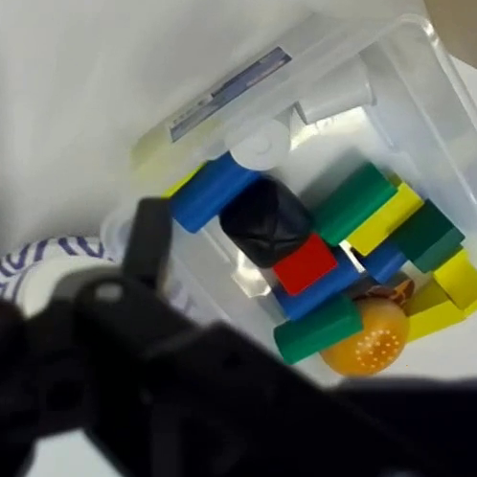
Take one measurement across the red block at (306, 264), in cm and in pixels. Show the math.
Actual span ≈ 4.2 cm
Endpoints: (281, 285), (328, 247)
Span in the image = √((328 − 281)² + (285 − 247)²) = 60 px
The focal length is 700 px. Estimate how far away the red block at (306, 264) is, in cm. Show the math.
Depth = focal length × actual span / span in the image = 700 × 4.2 / 60 = 49.0 cm
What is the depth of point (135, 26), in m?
0.424
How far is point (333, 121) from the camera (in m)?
0.484
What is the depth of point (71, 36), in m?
0.417
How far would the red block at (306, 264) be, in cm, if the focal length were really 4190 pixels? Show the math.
Depth = focal length × actual span / span in the image = 4190 × 4.2 / 60 = 293.3 cm
